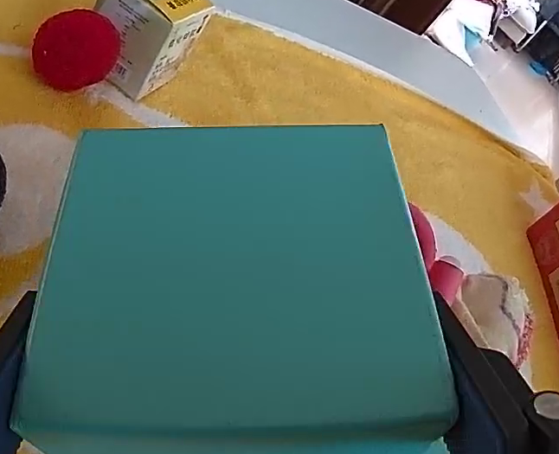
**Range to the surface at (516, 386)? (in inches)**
3.3

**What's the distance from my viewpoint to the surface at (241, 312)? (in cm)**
10.1

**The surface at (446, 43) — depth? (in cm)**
291.4

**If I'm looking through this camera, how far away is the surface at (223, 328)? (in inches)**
3.9

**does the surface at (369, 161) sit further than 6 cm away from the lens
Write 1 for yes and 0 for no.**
1

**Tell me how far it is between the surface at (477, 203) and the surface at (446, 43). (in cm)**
285.2

